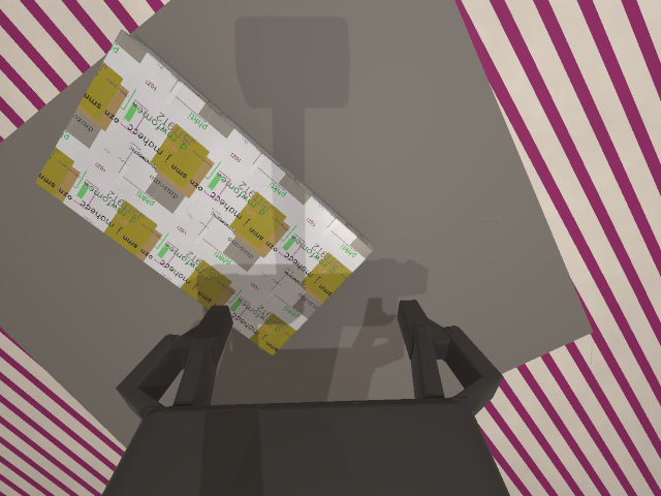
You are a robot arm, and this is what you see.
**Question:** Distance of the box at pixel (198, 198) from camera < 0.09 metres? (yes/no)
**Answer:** no

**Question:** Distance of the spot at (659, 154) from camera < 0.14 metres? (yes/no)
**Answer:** no

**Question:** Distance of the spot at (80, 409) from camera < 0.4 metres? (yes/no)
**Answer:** yes

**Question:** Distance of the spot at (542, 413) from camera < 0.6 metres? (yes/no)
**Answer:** yes

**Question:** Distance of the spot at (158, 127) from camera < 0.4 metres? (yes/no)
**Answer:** yes

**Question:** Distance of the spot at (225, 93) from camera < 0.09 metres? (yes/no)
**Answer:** no

